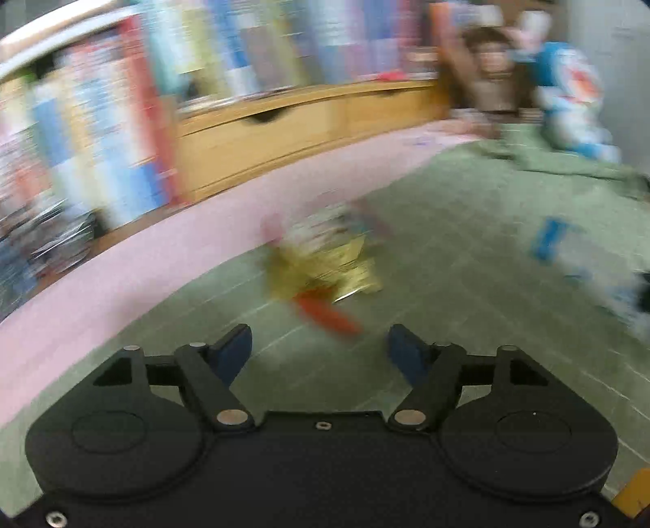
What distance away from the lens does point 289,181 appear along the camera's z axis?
1.088 ft

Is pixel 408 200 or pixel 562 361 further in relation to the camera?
pixel 408 200

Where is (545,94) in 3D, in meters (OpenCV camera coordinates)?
(0.354, -0.258, 0.332)

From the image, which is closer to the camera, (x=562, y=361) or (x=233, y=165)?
(x=562, y=361)

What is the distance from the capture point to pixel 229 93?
34.7 cm

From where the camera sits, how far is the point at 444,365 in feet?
0.272

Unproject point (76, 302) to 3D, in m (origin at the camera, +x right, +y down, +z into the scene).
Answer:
(-0.214, 0.041, 0.197)

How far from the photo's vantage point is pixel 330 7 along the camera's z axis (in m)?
0.326

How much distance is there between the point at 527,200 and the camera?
273 mm

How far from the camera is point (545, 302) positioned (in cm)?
16.5

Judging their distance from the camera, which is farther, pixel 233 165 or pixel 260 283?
pixel 233 165

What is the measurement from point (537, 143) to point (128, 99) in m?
0.551

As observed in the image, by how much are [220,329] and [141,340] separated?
0.187ft

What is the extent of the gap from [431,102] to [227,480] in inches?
24.95

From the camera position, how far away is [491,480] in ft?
0.116

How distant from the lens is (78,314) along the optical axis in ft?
0.606

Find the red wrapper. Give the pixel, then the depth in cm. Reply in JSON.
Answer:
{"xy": [327, 315], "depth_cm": 17.7}

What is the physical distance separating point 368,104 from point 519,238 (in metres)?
0.326
